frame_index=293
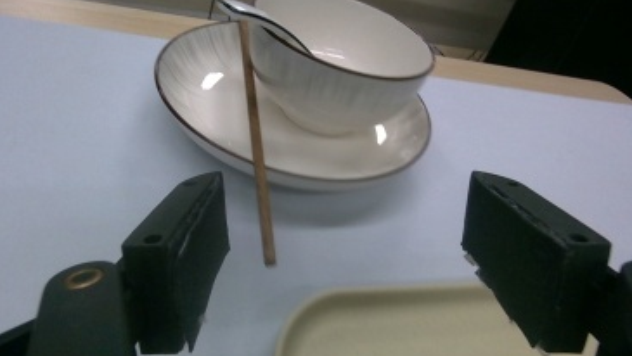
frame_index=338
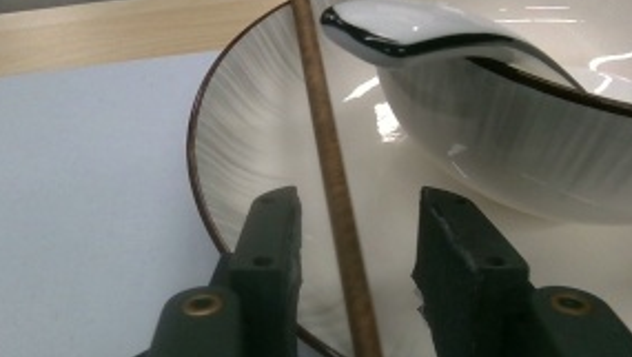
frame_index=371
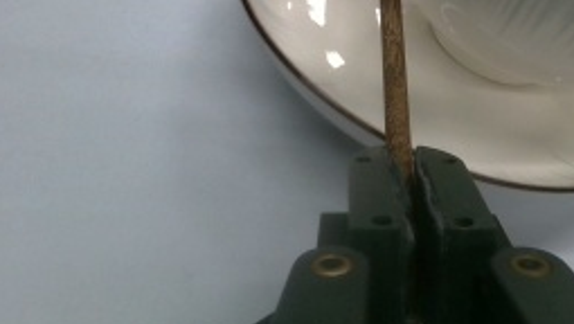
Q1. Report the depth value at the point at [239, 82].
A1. I'd say 7.0 inches.

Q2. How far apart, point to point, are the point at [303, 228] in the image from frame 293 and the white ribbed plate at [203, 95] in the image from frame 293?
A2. Somewhere around 4.7 inches.

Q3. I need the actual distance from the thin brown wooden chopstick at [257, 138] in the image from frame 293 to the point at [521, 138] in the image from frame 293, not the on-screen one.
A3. Just about 10.2 inches.

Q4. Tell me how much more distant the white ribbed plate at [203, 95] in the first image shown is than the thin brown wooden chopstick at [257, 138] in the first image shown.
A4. Something like 2.5 inches.

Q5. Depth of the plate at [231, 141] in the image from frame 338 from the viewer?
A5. Close to 6.0 inches.

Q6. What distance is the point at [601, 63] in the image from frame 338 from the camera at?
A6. Looks like 6.2 inches.

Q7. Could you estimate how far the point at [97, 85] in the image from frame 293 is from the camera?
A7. It's roughly 9.6 inches from the lens.

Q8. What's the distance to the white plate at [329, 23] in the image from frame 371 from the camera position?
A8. About 7.6 inches.

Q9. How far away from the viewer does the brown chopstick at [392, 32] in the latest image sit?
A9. Around 5.4 inches.

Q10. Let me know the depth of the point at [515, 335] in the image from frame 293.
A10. About 7.2 inches.

